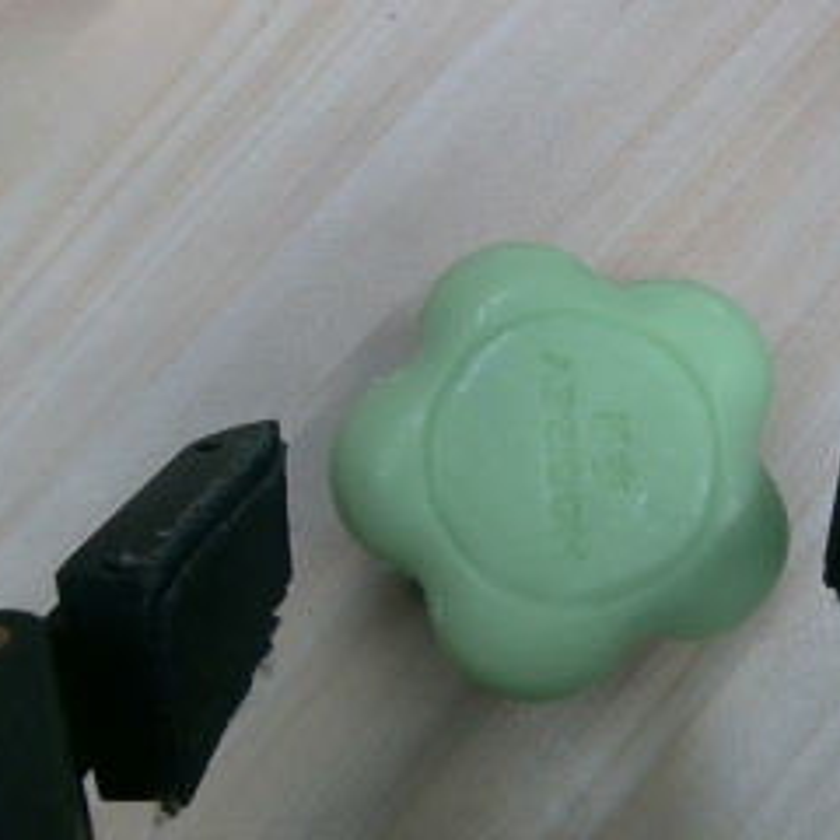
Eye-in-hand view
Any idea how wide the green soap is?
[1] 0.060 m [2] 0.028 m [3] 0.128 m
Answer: 1
